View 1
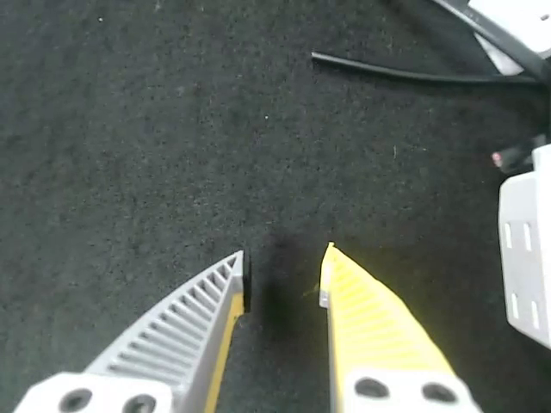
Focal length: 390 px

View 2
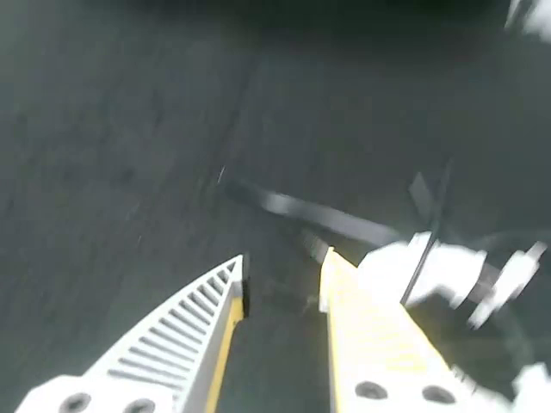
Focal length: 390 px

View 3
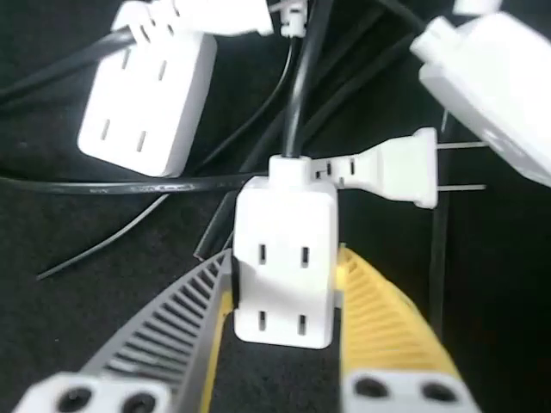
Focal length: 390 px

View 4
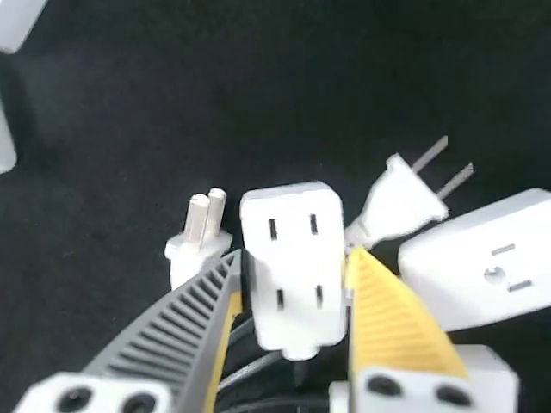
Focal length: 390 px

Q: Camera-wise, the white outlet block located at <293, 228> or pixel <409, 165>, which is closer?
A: the white outlet block located at <293, 228>
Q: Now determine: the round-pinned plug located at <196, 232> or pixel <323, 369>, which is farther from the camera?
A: pixel <323, 369>
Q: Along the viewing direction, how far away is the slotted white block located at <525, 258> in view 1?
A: 11.4 centimeters
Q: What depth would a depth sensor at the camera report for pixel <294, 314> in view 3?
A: 11.1 centimeters
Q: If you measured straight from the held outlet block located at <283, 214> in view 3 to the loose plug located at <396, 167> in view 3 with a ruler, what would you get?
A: 3.7 centimeters
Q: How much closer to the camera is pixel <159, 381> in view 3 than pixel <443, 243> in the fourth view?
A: 4.2 centimeters
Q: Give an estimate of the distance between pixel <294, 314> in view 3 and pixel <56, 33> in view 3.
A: 12.8 centimeters
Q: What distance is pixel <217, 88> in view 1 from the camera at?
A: 14.3 centimeters
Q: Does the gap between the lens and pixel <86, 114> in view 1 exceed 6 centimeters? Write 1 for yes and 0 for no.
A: 1
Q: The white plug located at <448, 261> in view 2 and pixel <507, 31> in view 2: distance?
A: 29.6 centimeters
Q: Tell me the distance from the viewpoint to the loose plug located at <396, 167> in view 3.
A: 11.6 centimeters
